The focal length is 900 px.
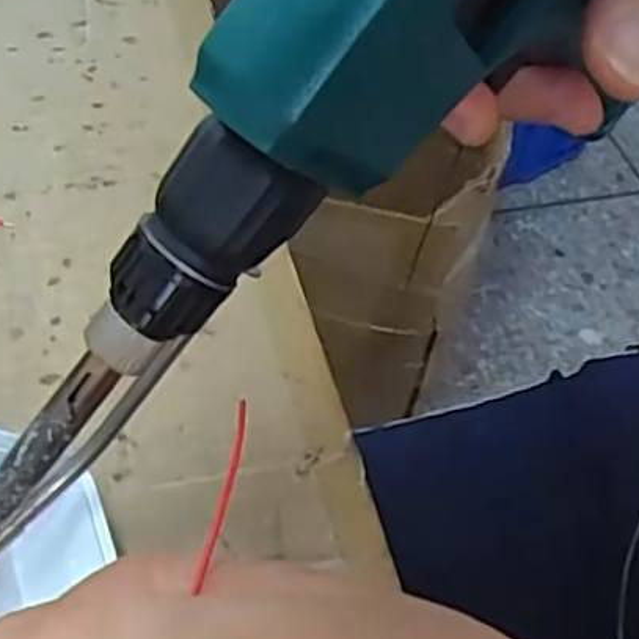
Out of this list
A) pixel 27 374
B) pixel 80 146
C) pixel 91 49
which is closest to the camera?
pixel 27 374

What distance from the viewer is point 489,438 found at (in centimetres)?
46.0

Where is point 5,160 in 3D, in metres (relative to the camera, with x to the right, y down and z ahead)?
(-0.095, -0.048, 0.264)

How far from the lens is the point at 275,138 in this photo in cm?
12.8

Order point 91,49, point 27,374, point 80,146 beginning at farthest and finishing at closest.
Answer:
point 91,49 > point 80,146 > point 27,374

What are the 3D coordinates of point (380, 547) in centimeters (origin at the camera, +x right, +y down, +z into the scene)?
(1.3, 4.9, 20.6)

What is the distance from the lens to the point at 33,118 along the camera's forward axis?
0.908 feet

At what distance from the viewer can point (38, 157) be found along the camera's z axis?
266 mm

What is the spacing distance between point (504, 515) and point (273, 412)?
24.3 cm

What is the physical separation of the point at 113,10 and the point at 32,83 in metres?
0.049

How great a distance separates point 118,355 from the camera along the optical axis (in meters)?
0.152

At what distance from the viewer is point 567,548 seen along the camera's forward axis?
1.377 feet

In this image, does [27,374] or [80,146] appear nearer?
[27,374]

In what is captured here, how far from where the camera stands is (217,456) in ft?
0.703

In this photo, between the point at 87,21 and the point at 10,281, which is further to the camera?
the point at 87,21

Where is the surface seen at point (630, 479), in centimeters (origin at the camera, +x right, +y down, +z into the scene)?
(13.7, 6.9, 42.1)

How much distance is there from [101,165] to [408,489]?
9.83 inches

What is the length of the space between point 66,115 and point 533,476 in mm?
279

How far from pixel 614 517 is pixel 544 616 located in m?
0.057

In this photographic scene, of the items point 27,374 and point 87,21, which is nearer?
point 27,374

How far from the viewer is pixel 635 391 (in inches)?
17.81

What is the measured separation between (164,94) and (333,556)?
16.1 cm

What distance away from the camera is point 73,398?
15.7 centimetres
